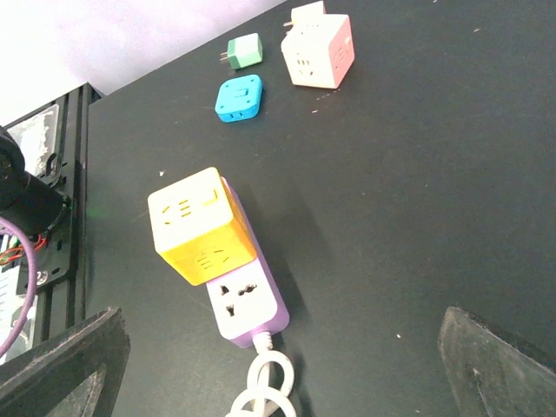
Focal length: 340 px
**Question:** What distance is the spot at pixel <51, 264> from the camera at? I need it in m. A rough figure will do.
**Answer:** 0.38

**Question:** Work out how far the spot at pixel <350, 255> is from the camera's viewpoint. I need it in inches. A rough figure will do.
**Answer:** 11

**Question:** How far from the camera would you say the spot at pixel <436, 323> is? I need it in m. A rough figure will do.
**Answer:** 0.24

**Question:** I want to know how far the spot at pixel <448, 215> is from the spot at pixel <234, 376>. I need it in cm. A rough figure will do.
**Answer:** 22

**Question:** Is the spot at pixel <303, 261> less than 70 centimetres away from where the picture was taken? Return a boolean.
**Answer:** True

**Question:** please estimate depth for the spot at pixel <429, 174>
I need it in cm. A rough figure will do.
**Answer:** 30

